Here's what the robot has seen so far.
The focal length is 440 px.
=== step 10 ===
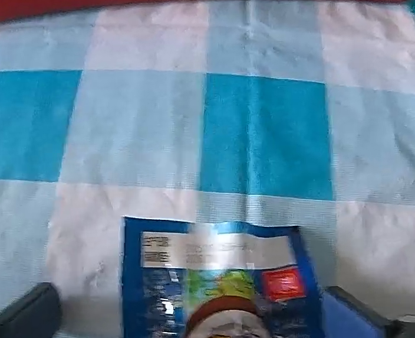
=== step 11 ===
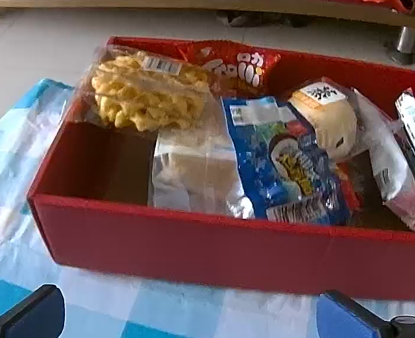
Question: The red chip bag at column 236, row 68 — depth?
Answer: About 13.2 in.

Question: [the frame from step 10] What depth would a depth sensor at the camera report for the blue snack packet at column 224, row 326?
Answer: About 5.4 in.

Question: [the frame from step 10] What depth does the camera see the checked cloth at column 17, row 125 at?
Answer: About 7.0 in.

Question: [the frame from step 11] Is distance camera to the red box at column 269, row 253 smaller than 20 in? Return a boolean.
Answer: True

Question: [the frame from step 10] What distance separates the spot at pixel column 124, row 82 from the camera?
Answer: About 7.4 in.

